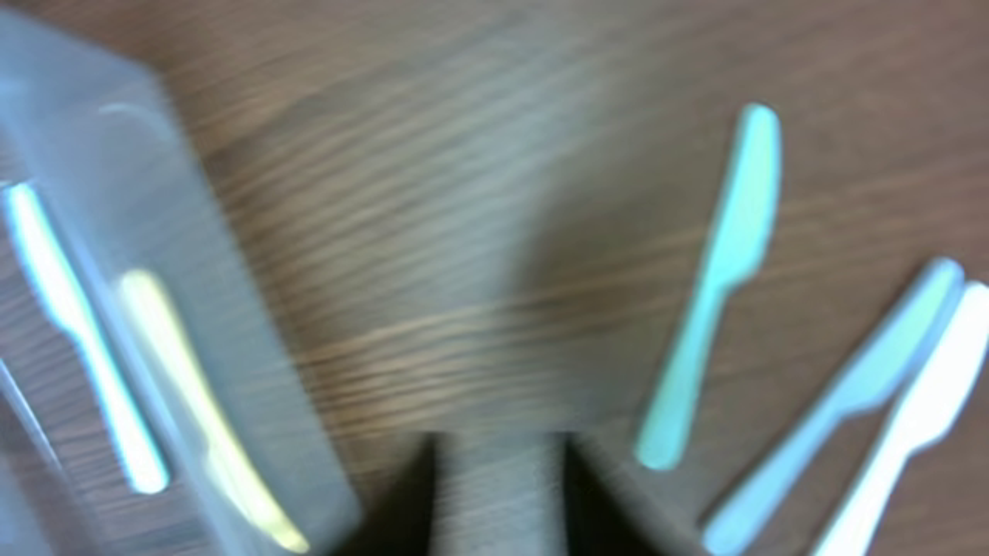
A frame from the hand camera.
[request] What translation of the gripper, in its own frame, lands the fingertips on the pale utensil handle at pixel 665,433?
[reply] Right: 87 millimetres; down: 103 millimetres; forward: 123 millimetres.
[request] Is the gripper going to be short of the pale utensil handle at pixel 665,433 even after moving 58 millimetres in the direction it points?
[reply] Yes.
